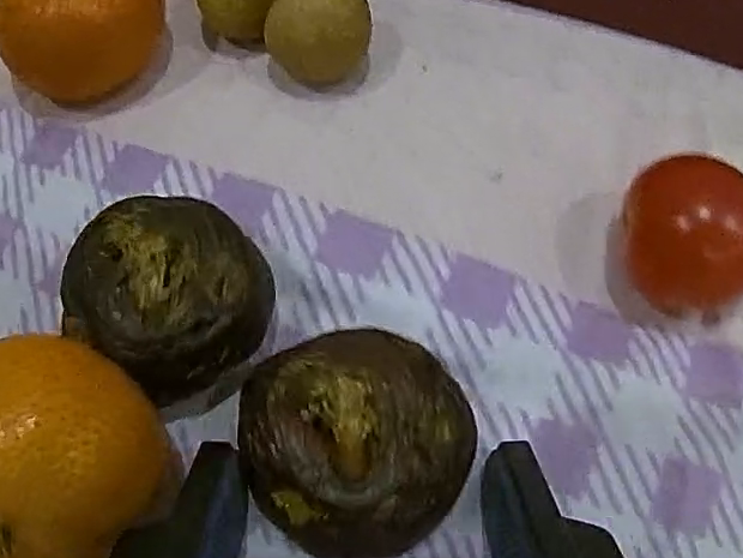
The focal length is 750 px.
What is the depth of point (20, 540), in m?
0.096
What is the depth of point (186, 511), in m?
0.096
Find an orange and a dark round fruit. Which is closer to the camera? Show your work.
Orange: pixel (80, 10), depth: about 14.2 cm
Dark round fruit: pixel (354, 426), depth: about 10.7 cm
Comparison: 10.7 < 14.2
Closer: dark round fruit
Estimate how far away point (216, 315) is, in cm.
11.9
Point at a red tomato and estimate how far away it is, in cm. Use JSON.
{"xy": [700, 237], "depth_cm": 12.1}
